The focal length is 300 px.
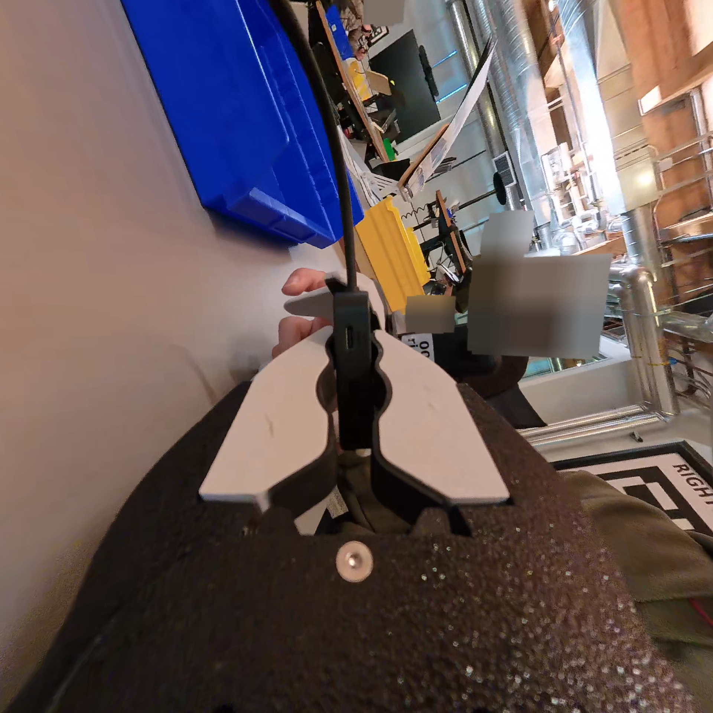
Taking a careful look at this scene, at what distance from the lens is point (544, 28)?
3.81 metres

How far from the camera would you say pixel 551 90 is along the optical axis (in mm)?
4260

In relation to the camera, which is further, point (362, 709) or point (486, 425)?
point (486, 425)

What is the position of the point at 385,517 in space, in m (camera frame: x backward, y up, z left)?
(-0.351, -0.189, -0.034)

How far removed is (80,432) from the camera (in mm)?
139

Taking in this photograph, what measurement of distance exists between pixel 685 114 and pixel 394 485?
482.0 cm

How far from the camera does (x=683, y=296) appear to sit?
316.2cm

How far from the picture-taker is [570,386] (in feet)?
11.87

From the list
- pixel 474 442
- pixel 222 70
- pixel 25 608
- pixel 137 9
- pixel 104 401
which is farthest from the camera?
pixel 137 9

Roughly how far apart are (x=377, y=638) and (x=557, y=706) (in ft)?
0.07

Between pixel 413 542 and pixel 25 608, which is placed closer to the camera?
pixel 413 542

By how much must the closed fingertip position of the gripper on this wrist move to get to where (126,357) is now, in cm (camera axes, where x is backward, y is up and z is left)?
(-2.6, -1.1, 12.9)

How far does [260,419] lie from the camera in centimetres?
8.0

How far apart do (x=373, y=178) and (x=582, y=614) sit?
5.076 ft

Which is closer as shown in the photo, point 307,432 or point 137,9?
point 307,432

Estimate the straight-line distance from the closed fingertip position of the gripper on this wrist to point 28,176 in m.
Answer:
0.19

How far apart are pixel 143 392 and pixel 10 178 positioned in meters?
0.12

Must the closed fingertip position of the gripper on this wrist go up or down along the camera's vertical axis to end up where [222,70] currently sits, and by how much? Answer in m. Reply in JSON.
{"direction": "up", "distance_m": 0.212}

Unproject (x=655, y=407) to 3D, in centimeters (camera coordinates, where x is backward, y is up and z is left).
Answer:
(-317.8, -53.9, -317.4)

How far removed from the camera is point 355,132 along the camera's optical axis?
164.46 inches

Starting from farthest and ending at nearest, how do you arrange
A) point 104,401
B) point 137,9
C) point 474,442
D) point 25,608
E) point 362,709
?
point 137,9
point 104,401
point 25,608
point 474,442
point 362,709

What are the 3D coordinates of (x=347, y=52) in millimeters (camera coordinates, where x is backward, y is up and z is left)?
(-2725, 2766, 80)

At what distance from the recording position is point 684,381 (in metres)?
3.29

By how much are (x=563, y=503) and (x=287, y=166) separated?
49.8 cm

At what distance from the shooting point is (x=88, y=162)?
18.6 centimetres

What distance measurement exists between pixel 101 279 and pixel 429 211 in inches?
125.36

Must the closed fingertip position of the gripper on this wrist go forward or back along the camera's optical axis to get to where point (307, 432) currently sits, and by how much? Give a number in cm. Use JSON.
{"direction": "back", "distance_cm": 6.6}
